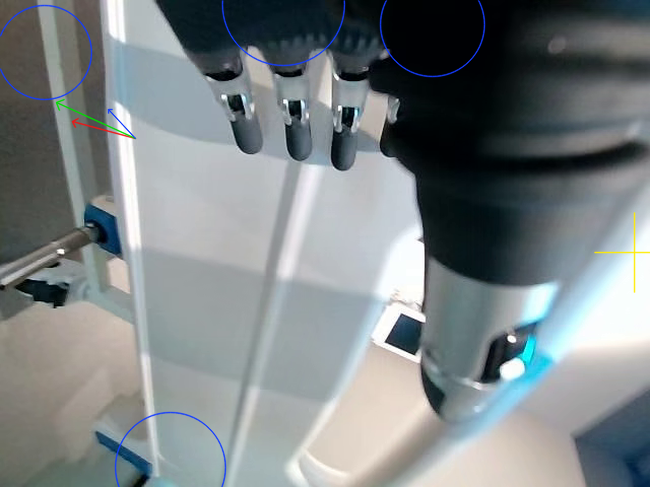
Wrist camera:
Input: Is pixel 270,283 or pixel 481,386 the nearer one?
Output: Pixel 481,386.
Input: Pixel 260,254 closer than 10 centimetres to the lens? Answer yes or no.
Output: No.
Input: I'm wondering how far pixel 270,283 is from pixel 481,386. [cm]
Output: 17.6 centimetres.
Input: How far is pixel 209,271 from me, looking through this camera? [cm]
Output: 25.4 centimetres.
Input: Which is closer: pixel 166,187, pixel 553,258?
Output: Pixel 553,258.
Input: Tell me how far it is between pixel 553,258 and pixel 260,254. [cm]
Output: 19.3 centimetres.
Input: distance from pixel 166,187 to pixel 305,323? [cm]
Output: 14.2 centimetres.
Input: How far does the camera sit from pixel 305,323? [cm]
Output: 24.3 centimetres.
